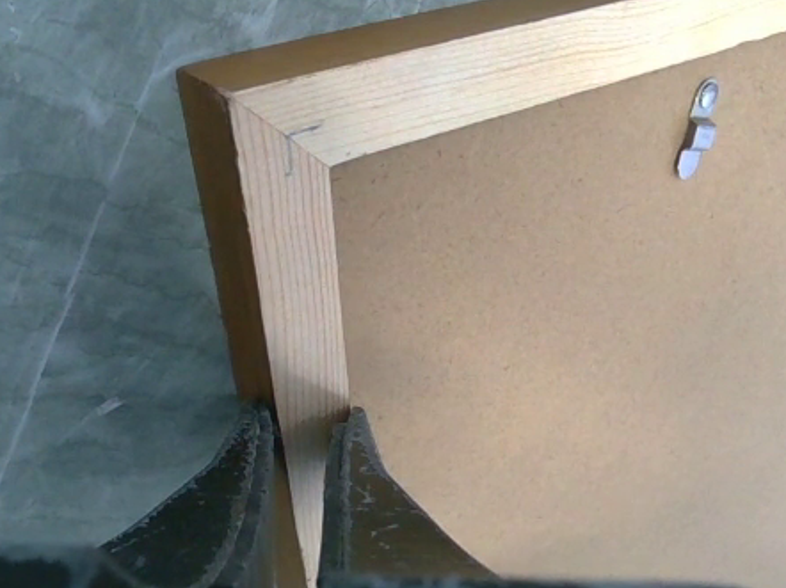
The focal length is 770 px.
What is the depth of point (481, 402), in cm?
18.1
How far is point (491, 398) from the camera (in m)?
0.183
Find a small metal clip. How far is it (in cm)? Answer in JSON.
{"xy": [699, 137], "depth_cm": 17.7}
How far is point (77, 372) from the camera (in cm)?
13.6
